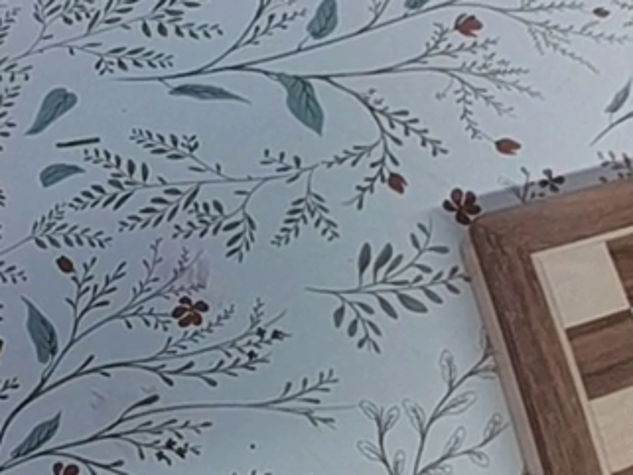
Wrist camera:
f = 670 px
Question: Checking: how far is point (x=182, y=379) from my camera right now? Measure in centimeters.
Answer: approx. 27.0 centimeters

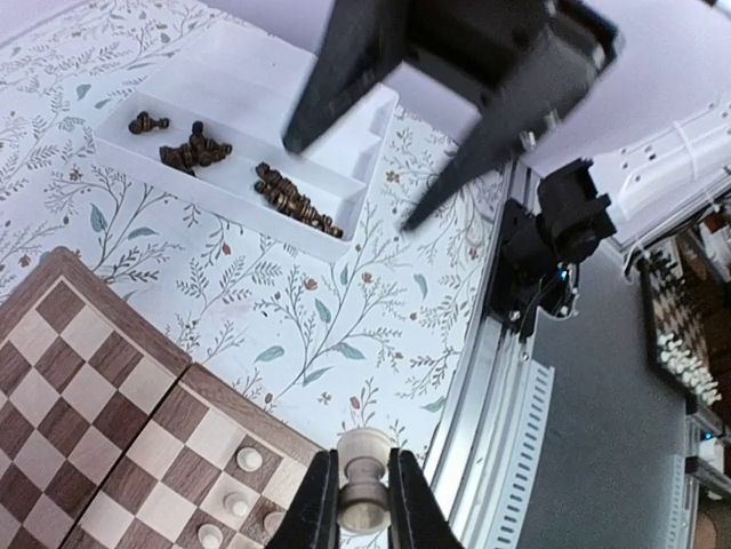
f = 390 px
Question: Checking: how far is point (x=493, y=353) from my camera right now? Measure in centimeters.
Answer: approx. 38.0 centimeters

